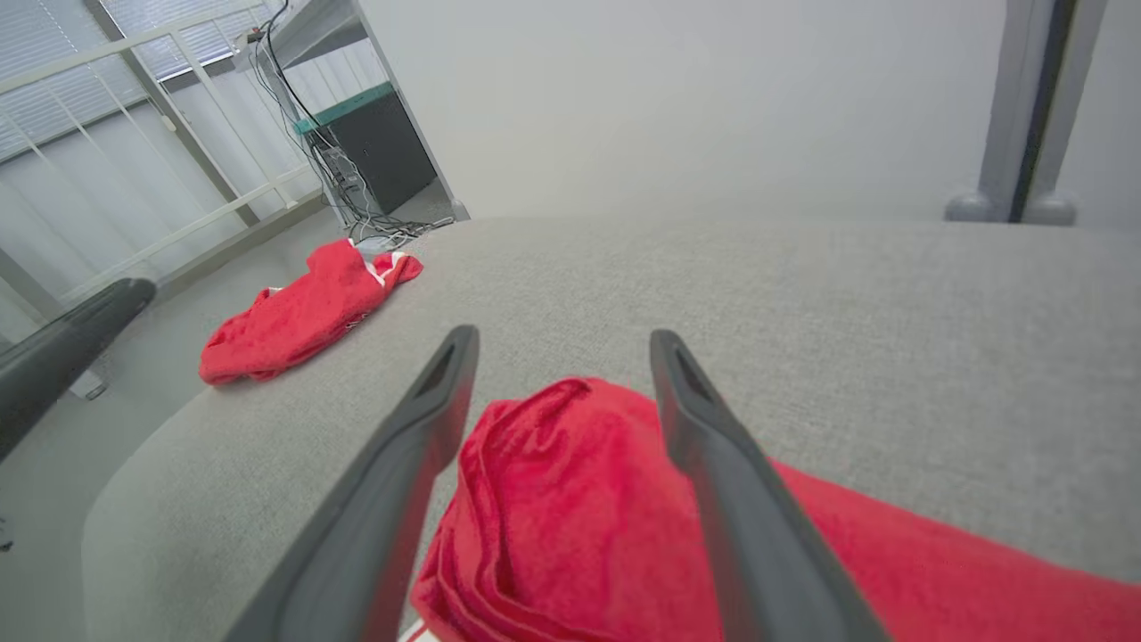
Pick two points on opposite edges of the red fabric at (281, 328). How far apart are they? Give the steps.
Real size ≈ 17.5 cm
Edges: (211, 383), (367, 263)
Apparent size = √((367 − 211)² + (383 − 263)²) = 197 px
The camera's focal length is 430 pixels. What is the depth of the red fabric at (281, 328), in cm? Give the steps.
Distance = focal length × real size ÷ apparent size = 430 × 17.5 ÷ 197 = 38.2 cm
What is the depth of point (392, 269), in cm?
44.9
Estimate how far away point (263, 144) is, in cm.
249.6
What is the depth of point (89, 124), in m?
2.00
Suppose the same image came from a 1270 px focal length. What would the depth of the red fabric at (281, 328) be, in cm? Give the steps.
Distance = focal length × real size ÷ apparent size = 1270 × 17.5 ÷ 197 = 112.8 cm
